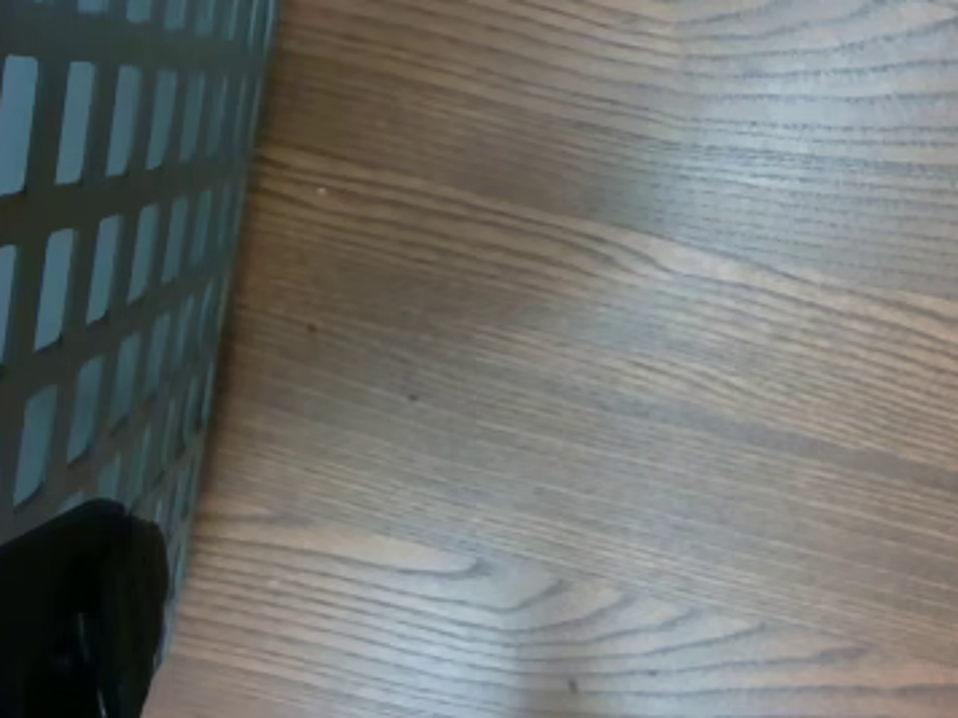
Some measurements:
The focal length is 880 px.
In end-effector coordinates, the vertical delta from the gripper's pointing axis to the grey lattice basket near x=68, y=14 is 0.039 meters up.
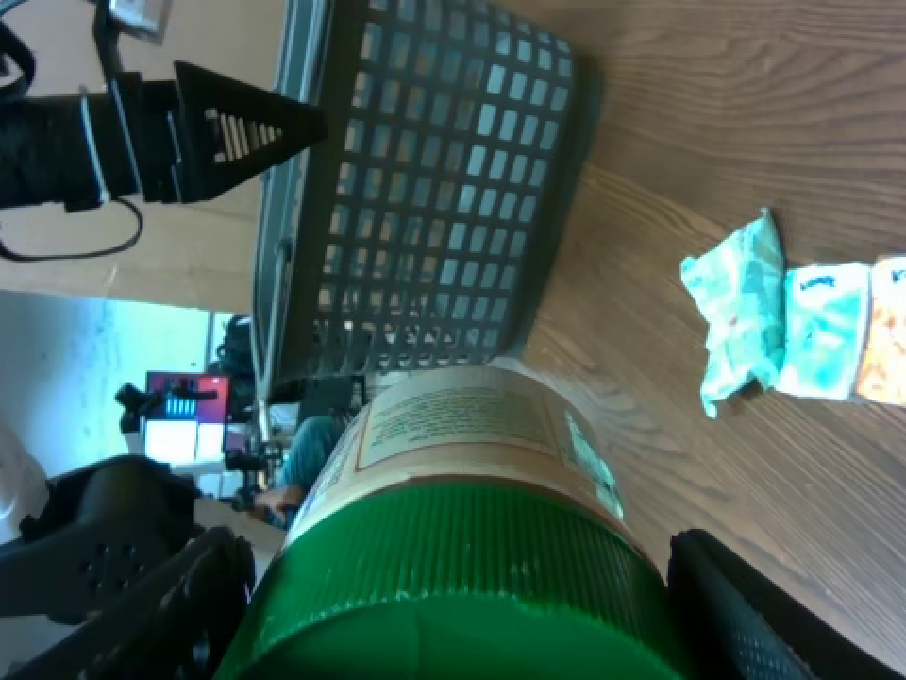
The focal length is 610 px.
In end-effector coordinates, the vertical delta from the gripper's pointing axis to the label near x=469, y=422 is 0.017 meters up.
